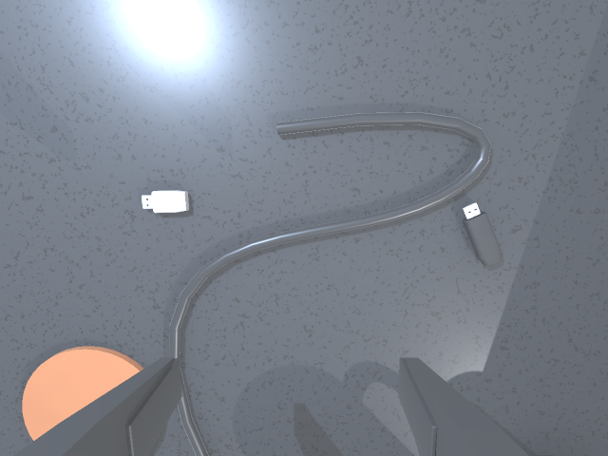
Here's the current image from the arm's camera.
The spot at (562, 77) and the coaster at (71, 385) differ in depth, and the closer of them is the spot at (562, 77).
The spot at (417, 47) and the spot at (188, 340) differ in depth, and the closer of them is the spot at (417, 47).
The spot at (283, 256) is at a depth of 20.5 cm.
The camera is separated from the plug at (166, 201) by 19.4 cm.
